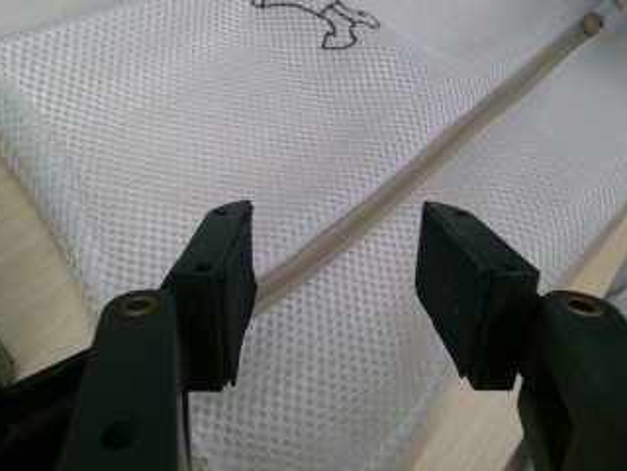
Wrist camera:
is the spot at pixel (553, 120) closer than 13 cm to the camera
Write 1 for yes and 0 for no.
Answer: 0
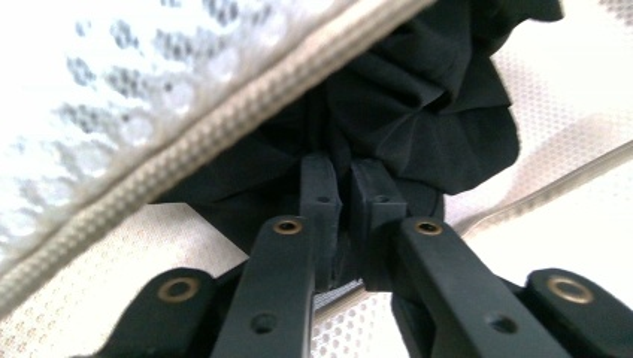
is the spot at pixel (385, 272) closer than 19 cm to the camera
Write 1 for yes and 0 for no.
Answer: 1
